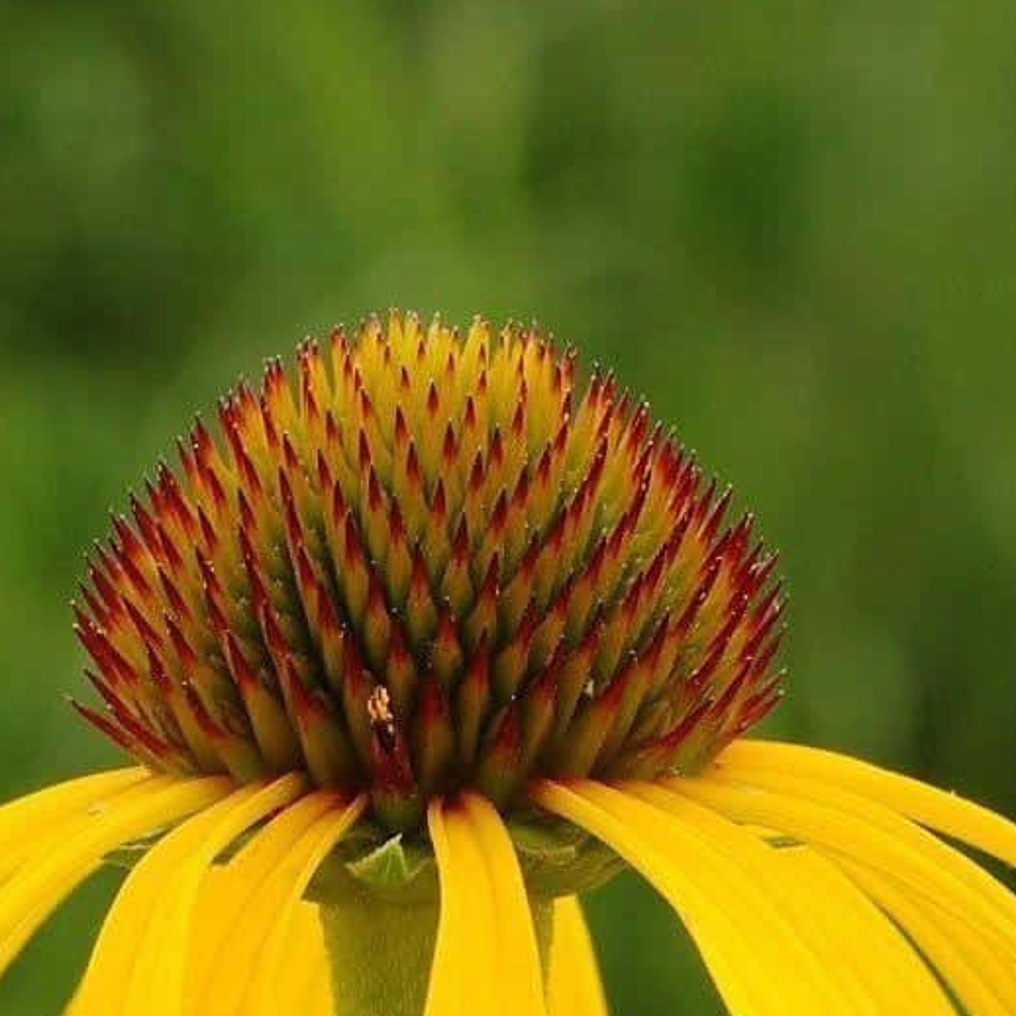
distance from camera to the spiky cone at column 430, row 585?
21.8 cm
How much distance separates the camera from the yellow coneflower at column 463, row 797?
20.6 cm
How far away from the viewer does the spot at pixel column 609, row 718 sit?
21.0 cm
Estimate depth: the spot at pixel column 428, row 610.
21.5 cm
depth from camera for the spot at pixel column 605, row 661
21.3 cm
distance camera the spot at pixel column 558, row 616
21.4 cm
